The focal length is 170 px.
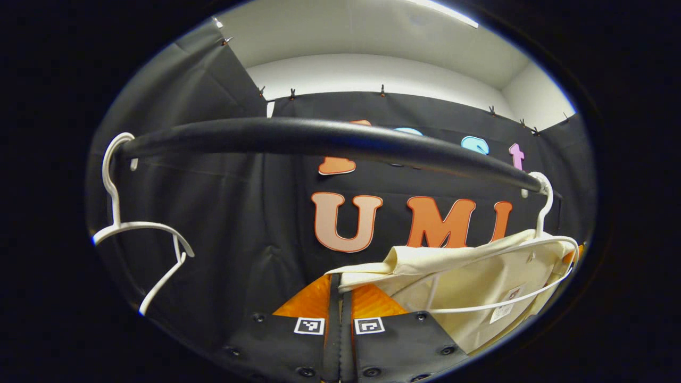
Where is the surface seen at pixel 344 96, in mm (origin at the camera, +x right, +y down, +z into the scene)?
(21, -674, 881)

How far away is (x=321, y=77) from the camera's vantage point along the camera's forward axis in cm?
91.5

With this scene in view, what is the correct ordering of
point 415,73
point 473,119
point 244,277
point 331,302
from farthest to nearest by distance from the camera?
1. point 415,73
2. point 473,119
3. point 244,277
4. point 331,302

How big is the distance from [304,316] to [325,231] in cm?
73.2

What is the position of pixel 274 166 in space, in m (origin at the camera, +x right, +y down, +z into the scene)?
(-0.362, -0.165, 0.870)

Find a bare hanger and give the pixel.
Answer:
[142, 225]

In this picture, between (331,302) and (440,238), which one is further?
(440,238)

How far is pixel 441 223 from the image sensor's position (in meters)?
0.679

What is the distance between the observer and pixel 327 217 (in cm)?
79.2

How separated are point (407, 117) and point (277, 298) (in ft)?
4.399

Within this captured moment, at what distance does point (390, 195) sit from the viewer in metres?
0.747

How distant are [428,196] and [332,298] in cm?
74.7

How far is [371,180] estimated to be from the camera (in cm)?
77.2

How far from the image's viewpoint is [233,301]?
1.591 ft

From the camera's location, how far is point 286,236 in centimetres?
84.1

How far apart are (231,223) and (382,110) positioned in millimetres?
992

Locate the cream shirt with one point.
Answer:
(479, 271)

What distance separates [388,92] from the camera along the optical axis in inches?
33.30

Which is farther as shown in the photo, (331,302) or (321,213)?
(321,213)
